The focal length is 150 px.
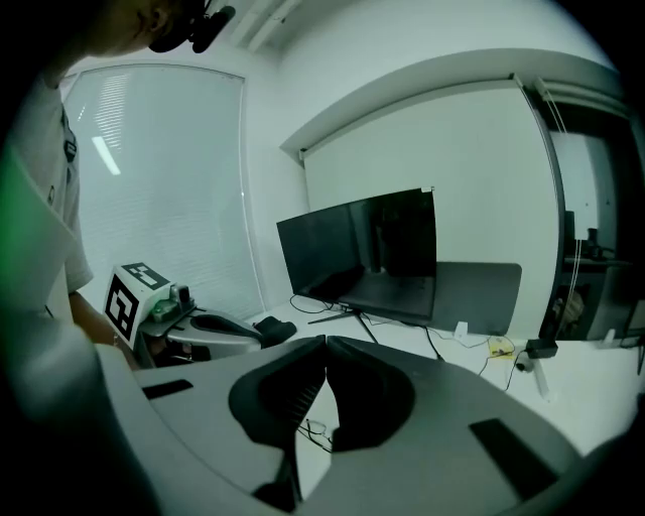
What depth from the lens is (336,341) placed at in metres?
0.101

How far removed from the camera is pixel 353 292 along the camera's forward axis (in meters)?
0.553

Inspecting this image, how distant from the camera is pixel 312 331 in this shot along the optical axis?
2.032 ft

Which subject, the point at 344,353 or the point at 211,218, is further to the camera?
the point at 211,218

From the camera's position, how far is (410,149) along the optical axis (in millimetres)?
557

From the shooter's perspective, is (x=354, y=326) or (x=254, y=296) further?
(x=254, y=296)

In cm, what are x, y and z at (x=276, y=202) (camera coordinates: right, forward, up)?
(-31.0, 93.3, 37.9)

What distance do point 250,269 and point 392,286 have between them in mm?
772

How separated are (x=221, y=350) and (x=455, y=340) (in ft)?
2.064

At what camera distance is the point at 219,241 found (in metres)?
0.731

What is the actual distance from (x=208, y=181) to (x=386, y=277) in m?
0.977

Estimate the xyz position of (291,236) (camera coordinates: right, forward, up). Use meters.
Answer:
(-0.149, 0.680, 0.109)

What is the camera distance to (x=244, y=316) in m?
0.827

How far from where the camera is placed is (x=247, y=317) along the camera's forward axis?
840 millimetres

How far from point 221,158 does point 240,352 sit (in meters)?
1.016

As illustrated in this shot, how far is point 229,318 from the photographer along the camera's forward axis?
181 mm

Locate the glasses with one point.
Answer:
(314,432)

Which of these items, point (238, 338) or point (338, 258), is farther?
point (338, 258)
